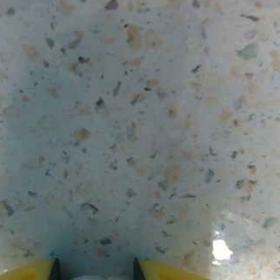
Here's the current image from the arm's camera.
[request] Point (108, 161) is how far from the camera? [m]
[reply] 0.085 meters
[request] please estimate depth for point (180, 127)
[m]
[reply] 0.084 meters
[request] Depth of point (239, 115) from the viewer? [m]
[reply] 0.084 meters
